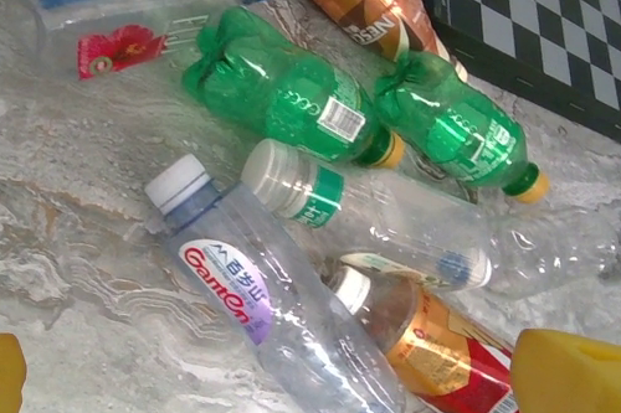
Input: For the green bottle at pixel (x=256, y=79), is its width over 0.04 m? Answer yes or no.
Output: Yes.
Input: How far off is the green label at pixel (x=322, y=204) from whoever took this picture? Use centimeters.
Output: 27.6 cm.
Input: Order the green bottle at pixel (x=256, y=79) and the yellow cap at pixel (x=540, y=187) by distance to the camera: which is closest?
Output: The green bottle.
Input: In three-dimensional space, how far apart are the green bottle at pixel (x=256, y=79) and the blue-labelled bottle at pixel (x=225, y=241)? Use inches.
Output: 3.4 in.
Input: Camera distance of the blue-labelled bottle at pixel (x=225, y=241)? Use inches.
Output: 9.3 in.
